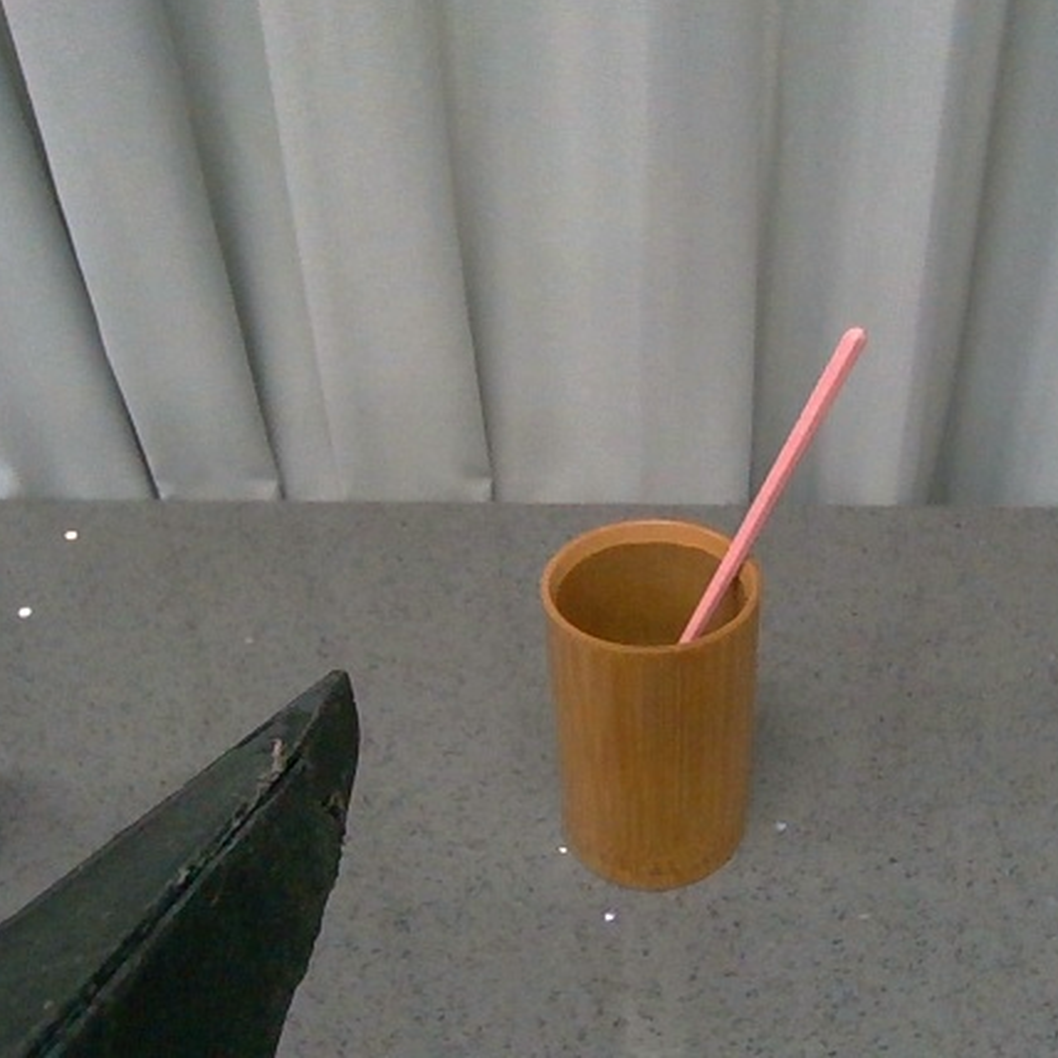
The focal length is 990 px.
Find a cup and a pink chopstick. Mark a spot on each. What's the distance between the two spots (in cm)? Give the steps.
Cup: at (651, 710), depth ≈ 34.8 cm
Pink chopstick: at (854, 339), depth ≈ 35.6 cm
Offset across the image ≈ 15.1 cm
Depth offset = 35.6 - 34.8 = 0.8 cm
Total distance = √(offset across the image² + depth offset²) = √(15.1² + 0.8²) = 15.1 cm
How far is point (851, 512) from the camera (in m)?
0.643
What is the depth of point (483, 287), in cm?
60.2
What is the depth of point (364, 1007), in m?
0.359
